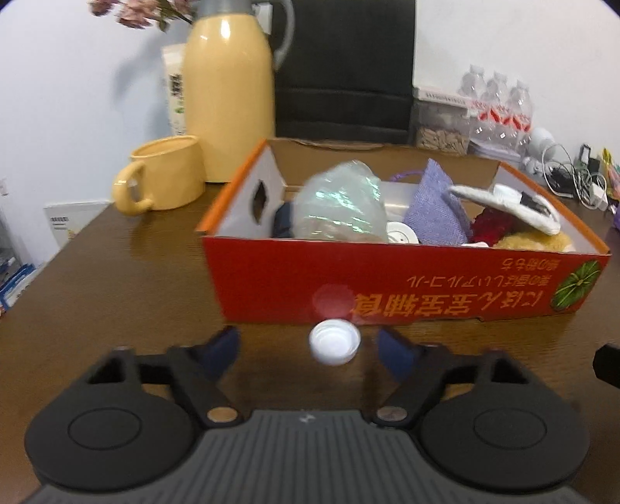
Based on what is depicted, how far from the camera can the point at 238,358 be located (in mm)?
171

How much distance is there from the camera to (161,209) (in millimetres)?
336

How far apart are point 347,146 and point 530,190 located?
236mm

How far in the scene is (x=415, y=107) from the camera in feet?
1.444

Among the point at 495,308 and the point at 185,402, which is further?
the point at 495,308

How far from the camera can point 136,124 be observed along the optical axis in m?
0.598

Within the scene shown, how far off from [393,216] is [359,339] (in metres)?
0.133

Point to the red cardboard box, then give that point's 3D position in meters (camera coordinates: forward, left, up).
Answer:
[388,287], at (0.164, -0.047, -0.017)

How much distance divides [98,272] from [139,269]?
52 millimetres

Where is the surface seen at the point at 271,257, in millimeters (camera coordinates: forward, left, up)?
(153, 20, 1)

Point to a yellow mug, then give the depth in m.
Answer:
(163, 180), 0.313 m

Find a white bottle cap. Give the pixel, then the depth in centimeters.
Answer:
[334, 346], 16.7 centimeters

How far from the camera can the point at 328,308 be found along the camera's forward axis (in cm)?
17.8

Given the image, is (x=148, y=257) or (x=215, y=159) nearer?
(x=148, y=257)

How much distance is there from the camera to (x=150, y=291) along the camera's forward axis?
0.218 metres

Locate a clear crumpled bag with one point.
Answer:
(341, 206)

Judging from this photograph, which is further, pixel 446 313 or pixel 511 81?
pixel 511 81

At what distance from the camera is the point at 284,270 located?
0.159 meters

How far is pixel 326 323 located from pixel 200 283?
0.114 m

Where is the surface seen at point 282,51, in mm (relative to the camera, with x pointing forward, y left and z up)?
(326, 36, 288)

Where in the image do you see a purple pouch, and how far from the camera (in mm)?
(438, 211), 247 mm

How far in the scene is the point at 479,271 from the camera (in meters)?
0.155
